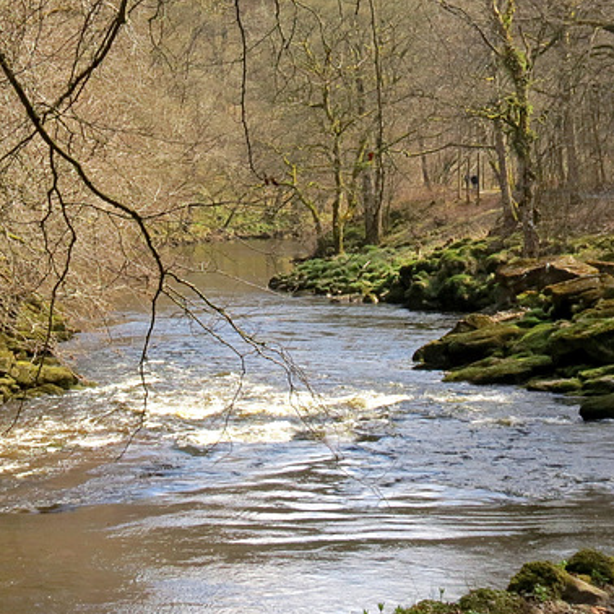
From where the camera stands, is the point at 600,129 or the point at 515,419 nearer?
the point at 515,419

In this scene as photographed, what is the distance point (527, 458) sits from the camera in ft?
38.8

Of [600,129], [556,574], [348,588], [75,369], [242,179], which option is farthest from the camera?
[600,129]

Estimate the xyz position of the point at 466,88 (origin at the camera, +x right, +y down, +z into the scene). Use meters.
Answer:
(4.26, -5.84, 28.95)

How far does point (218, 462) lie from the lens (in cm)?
1206

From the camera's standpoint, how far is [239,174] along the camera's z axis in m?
12.7

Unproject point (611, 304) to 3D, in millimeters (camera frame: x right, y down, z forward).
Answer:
(4950, -53, 18041)

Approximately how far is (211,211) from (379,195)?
27.2 metres

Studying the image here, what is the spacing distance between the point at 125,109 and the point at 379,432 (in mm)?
5424

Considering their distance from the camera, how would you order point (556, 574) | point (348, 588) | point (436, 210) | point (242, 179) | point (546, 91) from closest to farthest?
point (556, 574) < point (348, 588) < point (242, 179) < point (546, 91) < point (436, 210)

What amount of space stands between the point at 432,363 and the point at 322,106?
1768cm

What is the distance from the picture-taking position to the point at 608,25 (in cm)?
2183

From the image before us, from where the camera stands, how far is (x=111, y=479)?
11.2m

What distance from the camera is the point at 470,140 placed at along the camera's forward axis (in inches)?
1376

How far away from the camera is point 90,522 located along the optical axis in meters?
9.64

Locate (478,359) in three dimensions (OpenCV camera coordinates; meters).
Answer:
(2.86, 0.87, 18.44)

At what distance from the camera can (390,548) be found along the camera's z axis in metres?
8.60

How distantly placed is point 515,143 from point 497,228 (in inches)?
228

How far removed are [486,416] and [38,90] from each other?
24.9 feet

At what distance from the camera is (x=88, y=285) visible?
12324 millimetres

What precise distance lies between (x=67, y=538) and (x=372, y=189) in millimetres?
30090

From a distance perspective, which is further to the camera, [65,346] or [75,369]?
[65,346]
